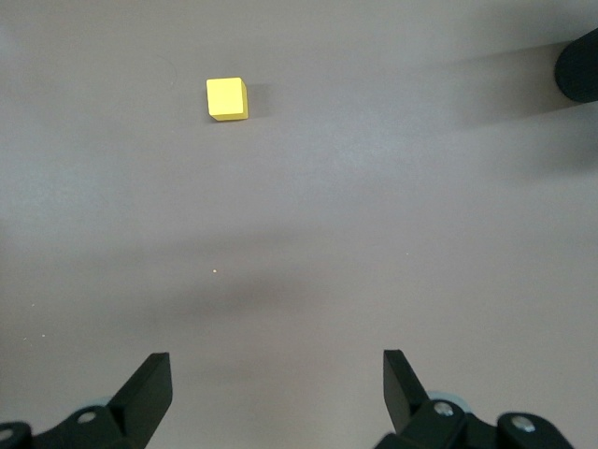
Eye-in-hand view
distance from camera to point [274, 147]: 0.556 meters
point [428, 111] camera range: 0.546 meters
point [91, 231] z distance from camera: 0.575 meters
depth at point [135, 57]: 0.544 meters
